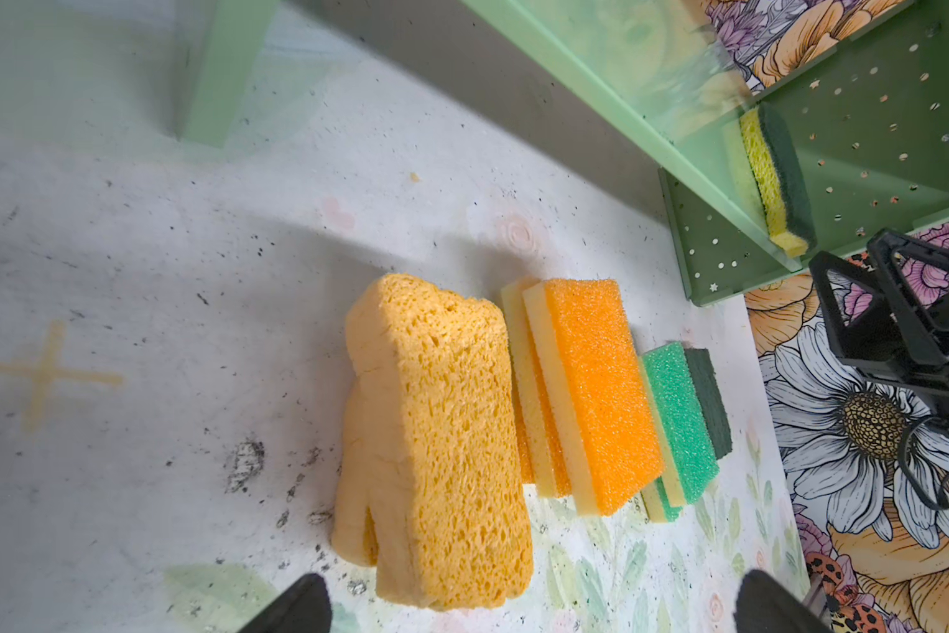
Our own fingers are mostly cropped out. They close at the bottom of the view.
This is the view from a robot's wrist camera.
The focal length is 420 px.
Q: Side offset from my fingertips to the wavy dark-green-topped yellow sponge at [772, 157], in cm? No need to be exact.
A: Right by 20 cm
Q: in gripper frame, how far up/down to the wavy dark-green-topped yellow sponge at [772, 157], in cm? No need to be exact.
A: Up by 7 cm
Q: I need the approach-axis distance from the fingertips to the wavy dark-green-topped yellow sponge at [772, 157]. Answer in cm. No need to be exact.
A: 31 cm
